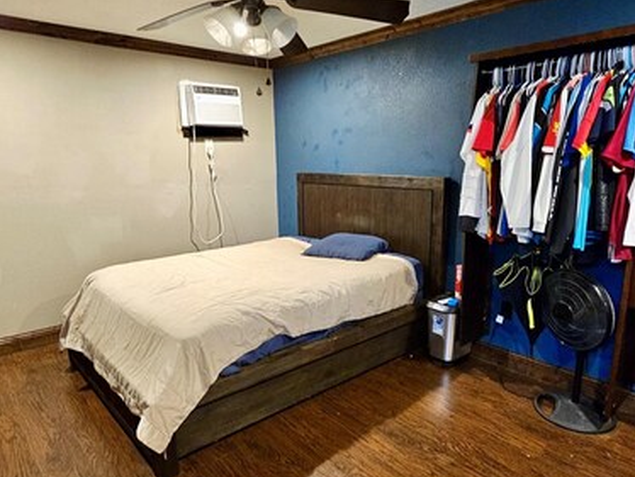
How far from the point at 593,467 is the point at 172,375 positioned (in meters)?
2.02

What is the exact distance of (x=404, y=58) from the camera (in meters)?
3.51

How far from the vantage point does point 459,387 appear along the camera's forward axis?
280 cm

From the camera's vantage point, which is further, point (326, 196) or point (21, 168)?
point (326, 196)

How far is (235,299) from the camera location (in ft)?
7.89

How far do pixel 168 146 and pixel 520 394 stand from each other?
3.48 m

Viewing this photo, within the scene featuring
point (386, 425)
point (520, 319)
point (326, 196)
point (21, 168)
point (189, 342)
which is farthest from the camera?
point (326, 196)

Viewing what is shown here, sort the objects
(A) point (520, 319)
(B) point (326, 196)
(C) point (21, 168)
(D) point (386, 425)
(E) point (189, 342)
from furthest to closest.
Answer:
1. (B) point (326, 196)
2. (C) point (21, 168)
3. (A) point (520, 319)
4. (D) point (386, 425)
5. (E) point (189, 342)

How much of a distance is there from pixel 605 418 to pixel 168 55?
4.24 meters

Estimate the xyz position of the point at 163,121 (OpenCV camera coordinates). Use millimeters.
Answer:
(-1352, -1033, 4084)

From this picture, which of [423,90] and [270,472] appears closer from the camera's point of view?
[270,472]

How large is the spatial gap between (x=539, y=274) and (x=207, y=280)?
2025 mm

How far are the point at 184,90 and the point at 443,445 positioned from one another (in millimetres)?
3545

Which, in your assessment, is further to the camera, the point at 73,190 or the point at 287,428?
the point at 73,190

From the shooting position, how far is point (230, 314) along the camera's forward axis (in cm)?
222

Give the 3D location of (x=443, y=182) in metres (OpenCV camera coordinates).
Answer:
(0.93, -0.40, 3.22)

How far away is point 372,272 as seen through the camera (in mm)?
3000

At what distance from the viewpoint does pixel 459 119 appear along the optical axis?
10.4ft

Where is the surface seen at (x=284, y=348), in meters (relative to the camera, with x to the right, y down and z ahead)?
(-0.18, 0.62, 2.46)

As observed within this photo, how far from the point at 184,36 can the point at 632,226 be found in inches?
137

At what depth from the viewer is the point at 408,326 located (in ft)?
10.6

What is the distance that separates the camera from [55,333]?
370 cm

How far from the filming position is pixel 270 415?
251 cm
